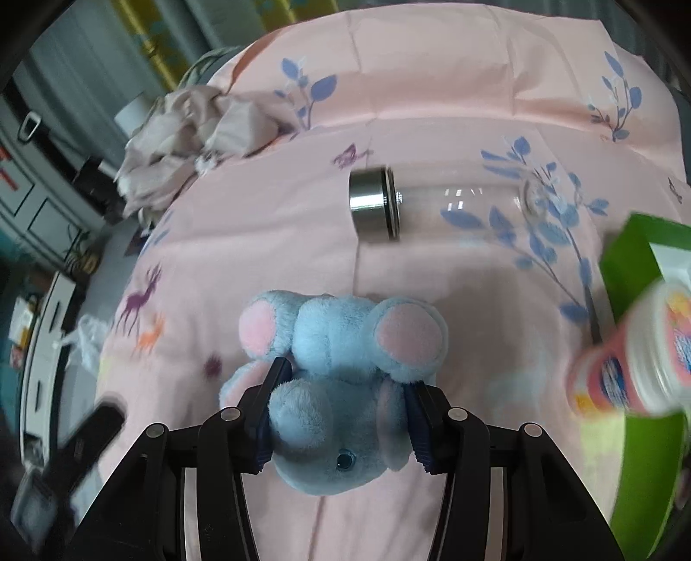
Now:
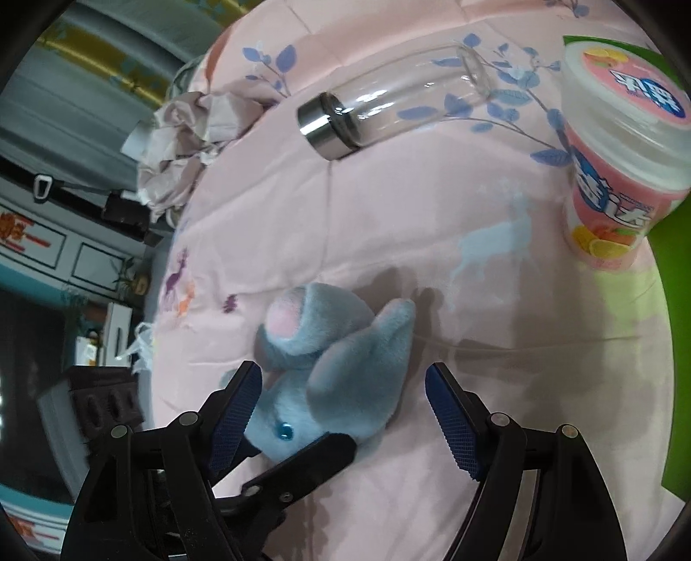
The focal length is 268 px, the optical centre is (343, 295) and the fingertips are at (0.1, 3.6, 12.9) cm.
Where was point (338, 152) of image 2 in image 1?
[375, 237]
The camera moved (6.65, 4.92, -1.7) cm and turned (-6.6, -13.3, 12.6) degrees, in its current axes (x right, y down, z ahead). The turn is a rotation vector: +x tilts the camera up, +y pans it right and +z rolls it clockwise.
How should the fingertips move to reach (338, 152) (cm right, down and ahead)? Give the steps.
Same point in image 1: (375, 237)
Lens distortion: large, but it has little effect on this depth
With the camera's turn undone = (375, 237) rotated by (6.6, 13.3, -12.6) degrees = (424, 186)
Shift in x = 424 - 338 = 86 px
Pixels from centre = 424 - 343 = 81 px
Depth = (focal length · move right - pixels from centre · move ahead) / shift = (268 · 6.65 - 81 · (-1.7)) / 86 = (1782.2 - (-137.7)) / 86 = 1919.9 / 86 = 22.3 cm
Right of the camera ≈ -0.5 cm
Down from the camera ≈ -13.2 cm
From the fingertips = (right, down, depth) - fingertips = (-0.5, -13.2, 22.3) - (0.1, 3.6, 12.9) = (-0.6, -16.8, 9.4) cm
Would closing now pinch that exact spot? no
